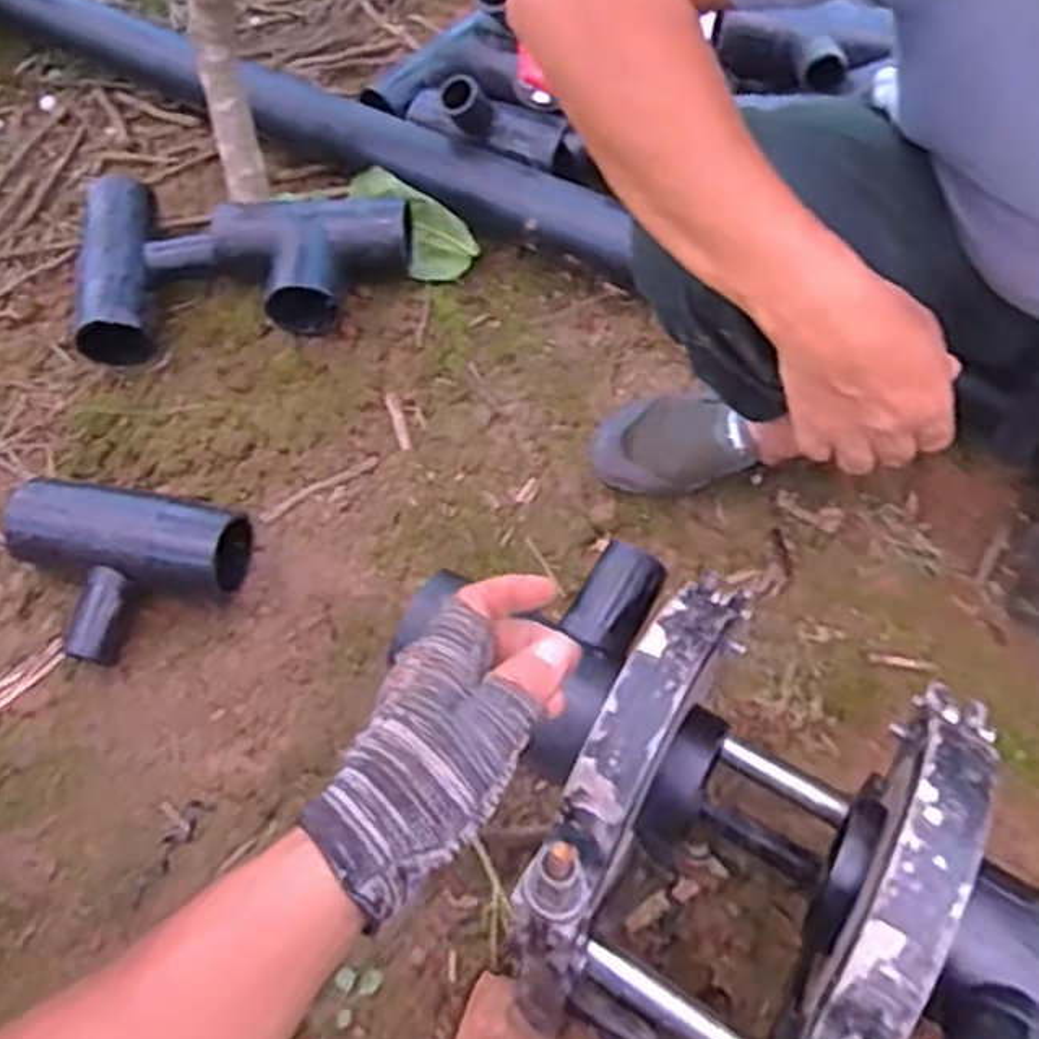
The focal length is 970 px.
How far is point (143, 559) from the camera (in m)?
0.889
